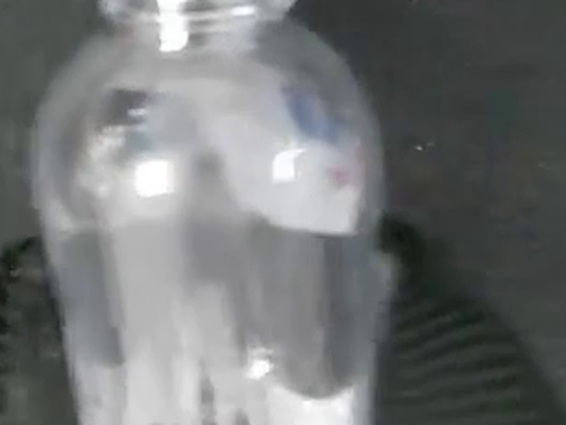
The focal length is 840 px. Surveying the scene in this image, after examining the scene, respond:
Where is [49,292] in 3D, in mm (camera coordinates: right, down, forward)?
(-32, 11, 115)

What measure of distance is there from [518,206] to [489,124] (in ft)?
0.056

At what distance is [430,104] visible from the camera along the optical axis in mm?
140

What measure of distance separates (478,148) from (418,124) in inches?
0.45

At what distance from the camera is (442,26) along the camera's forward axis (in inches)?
5.28

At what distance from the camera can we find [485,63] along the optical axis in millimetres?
138

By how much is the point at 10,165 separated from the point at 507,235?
8.7 cm

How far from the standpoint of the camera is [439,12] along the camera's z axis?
0.133 meters

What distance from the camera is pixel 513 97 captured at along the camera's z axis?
0.141m

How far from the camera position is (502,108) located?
0.467 feet

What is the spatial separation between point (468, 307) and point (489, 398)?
0.015 m

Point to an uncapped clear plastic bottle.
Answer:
(198,169)

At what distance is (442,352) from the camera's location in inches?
4.04

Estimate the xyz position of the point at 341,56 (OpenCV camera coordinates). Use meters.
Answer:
(0.009, -0.025, 0.135)

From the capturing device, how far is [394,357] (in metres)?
0.104
